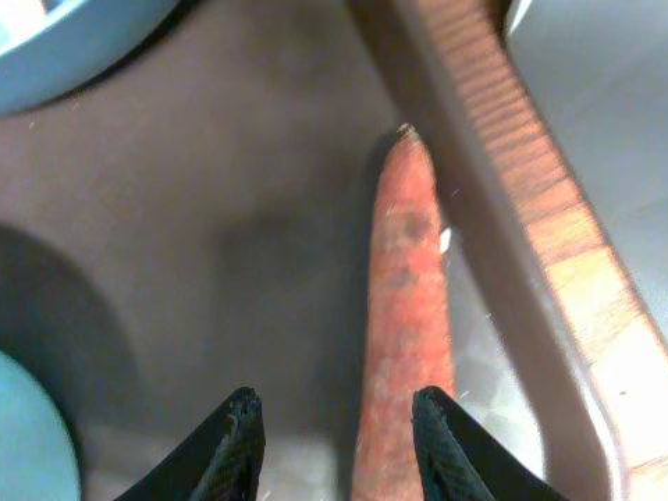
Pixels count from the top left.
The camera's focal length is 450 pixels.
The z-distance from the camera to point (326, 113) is 14.1 cm.
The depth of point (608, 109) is 11.5 cm.
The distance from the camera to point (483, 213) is 12.7 cm.
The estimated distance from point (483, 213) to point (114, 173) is 11.2 cm.
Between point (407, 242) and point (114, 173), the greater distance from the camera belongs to point (114, 173).
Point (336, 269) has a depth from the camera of 13.5 cm.
